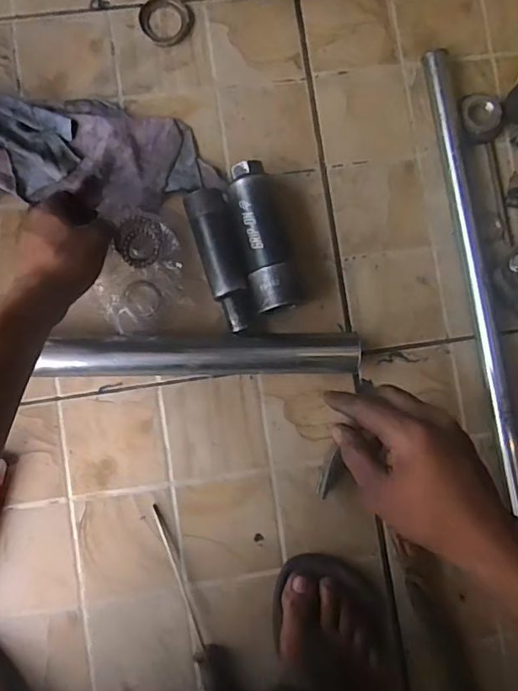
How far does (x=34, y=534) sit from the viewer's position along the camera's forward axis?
1.684 ft

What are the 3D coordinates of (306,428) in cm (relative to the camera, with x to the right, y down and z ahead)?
(4.8, 8.5, 53.8)

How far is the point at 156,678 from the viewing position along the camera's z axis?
0.52 m

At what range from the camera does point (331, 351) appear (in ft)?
1.67

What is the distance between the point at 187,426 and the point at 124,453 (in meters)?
0.07

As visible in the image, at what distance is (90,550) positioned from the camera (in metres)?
0.52

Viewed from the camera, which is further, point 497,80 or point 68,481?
point 497,80

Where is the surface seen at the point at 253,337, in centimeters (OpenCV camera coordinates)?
(-0.5, -0.8, 53.3)

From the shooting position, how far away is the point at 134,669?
1.694 feet

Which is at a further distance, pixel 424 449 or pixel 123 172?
pixel 123 172

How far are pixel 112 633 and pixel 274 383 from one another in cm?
29.2

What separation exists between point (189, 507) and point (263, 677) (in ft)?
0.57

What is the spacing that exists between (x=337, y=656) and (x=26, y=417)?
0.37 metres

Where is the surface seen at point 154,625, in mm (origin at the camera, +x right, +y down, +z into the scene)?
(-102, 275, 516)

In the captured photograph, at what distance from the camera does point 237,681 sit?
504 millimetres

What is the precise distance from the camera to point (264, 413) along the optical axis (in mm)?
537

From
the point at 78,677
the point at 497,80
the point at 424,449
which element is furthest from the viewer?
the point at 497,80

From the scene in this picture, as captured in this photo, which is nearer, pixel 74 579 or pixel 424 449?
pixel 424 449

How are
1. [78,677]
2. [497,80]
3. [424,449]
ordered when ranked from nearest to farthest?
[424,449] < [78,677] < [497,80]

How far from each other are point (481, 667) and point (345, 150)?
1.777 feet

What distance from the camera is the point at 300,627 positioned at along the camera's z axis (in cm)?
49.5

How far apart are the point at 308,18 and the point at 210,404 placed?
16.82 inches

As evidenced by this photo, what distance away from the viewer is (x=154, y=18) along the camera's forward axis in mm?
559
